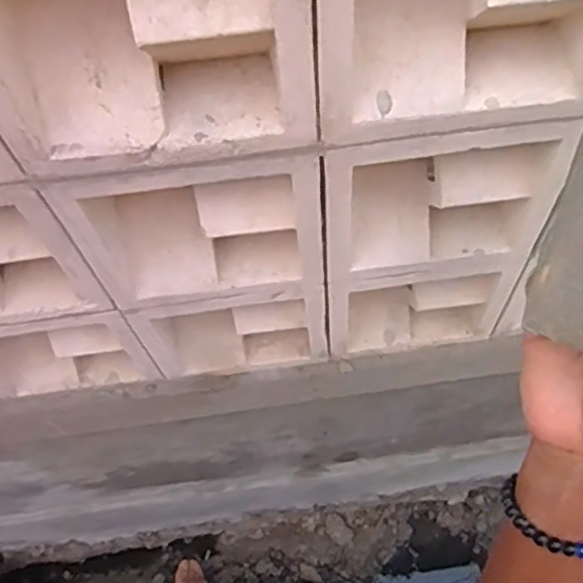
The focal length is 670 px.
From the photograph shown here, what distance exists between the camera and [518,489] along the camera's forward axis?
36.6 centimetres

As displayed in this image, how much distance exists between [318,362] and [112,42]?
0.468 meters

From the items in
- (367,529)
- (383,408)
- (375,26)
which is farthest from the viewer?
(367,529)

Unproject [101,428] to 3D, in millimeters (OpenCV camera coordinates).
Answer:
(-252, 183, 894)

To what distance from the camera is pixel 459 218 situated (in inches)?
24.02

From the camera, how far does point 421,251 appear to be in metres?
0.623

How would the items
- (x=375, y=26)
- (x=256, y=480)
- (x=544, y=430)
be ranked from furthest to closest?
(x=256, y=480) → (x=375, y=26) → (x=544, y=430)

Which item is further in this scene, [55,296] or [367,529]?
[367,529]

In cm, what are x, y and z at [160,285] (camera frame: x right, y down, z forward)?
(-12.0, -0.5, 62.2)

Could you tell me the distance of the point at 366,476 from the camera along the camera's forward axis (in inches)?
52.17

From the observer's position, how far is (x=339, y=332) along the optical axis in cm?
75.2

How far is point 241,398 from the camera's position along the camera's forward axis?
85.6 cm

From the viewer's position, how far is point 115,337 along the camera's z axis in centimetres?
70.4

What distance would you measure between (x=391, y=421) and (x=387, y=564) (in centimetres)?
82.9

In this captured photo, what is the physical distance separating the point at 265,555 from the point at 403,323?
118.0 centimetres

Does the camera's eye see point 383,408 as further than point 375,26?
Yes

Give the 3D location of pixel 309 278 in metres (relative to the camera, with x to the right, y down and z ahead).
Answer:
(0.018, -0.013, 0.634)

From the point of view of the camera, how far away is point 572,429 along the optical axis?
12.63 inches

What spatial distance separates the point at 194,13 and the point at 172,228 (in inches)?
9.70

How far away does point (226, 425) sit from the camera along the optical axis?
97.4cm

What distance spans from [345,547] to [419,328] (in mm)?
1138

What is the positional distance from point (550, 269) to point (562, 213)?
1.02 inches

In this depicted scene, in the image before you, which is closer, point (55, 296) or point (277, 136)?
point (277, 136)
